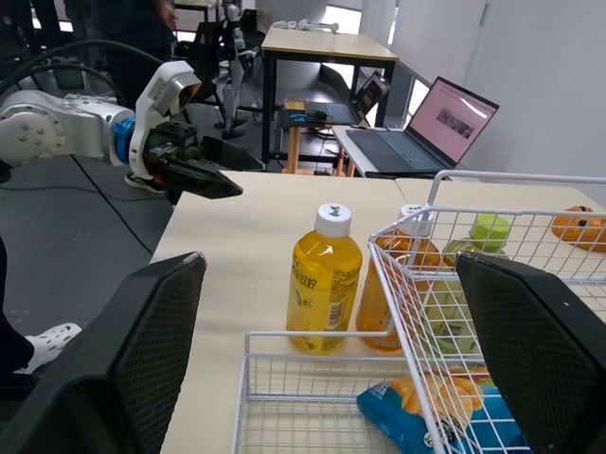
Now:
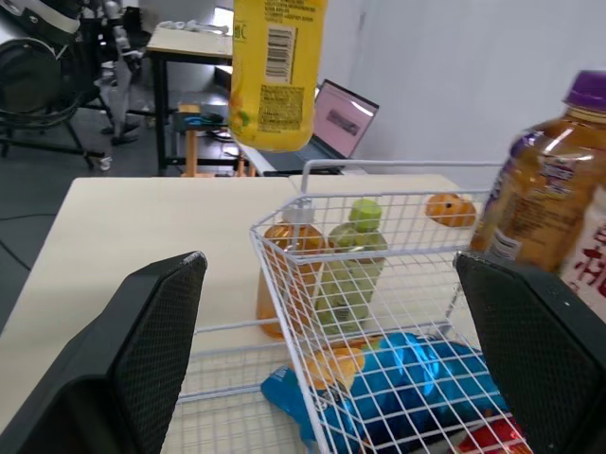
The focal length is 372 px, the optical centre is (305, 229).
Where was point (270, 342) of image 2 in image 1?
[371, 356]
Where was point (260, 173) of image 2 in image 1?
[362, 173]
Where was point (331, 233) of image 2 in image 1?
[446, 249]
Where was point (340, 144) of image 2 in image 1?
[450, 147]
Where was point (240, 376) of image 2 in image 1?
[335, 384]
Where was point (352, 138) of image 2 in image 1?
[464, 141]
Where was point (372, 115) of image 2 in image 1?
[489, 117]
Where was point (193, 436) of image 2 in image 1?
[287, 437]
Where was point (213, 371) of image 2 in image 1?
[309, 374]
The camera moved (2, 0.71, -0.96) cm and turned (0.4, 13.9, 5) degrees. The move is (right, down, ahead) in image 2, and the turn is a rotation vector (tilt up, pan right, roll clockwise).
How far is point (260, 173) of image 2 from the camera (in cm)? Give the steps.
In image 1: (362, 173)
Lens distortion: small
Without the rotation = (362, 173) rotated by (-0.4, -13.9, -5) degrees = (266, 175)
Shift in x = 266 − 260 = 6 px, too small to triangulate
Estimated depth ≈ 104.6 cm
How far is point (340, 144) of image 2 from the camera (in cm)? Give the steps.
In image 1: (450, 147)
Lens distortion: small
Without the rotation = (450, 147) rotated by (-0.4, -13.9, -5) degrees = (346, 147)
Shift in x = 346 − 340 = 6 px, too small to triangulate
Estimated depth ≈ 114.9 cm
